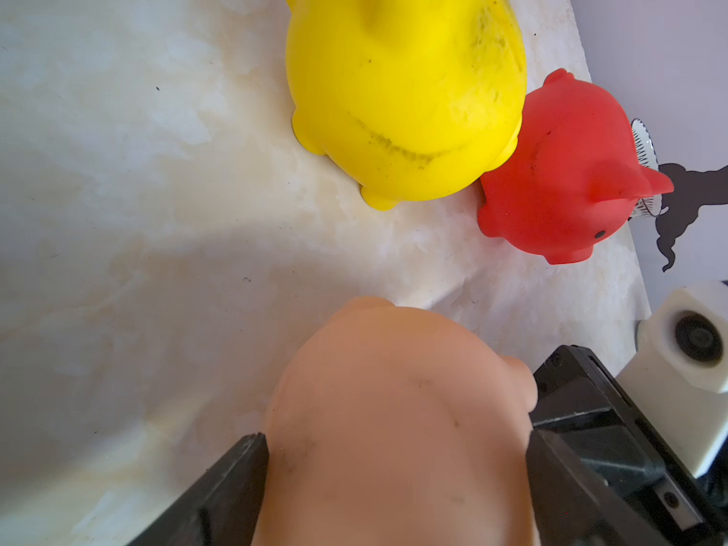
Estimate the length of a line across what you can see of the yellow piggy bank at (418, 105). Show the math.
Physical size: about 9.8 cm
Edge pixels: (295, 105), (522, 105)
Size in pixels = 522 - 295 = 227 px
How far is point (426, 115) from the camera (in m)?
0.122
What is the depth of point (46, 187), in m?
0.112
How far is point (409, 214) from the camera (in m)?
0.220
